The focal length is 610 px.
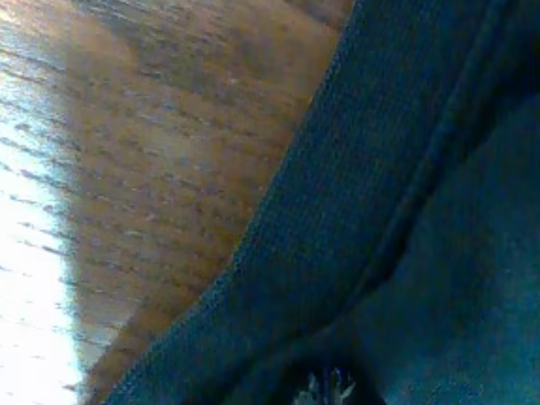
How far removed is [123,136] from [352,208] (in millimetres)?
35

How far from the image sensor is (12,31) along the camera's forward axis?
0.087 m

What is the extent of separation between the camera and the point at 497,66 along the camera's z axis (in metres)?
0.087

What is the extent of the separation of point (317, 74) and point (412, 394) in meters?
0.053

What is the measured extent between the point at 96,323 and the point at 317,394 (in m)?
0.037

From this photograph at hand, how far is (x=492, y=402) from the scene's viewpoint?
0.098m

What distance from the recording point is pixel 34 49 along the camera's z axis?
88 mm

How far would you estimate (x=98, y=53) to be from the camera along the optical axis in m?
0.088

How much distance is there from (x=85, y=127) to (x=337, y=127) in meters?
0.037

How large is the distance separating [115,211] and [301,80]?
1.35 inches

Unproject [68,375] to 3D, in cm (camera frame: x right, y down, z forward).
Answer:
(-3.2, 2.8, 10.2)

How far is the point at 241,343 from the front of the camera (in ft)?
0.316

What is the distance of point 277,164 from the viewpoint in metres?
0.093

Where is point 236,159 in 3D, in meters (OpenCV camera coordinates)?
(-0.005, -0.007, 0.093)

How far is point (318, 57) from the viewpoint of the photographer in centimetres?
8.9

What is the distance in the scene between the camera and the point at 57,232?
0.095m

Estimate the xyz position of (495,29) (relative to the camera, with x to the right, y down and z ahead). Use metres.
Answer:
(0.033, -0.025, 0.086)

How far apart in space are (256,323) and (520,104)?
0.170 ft
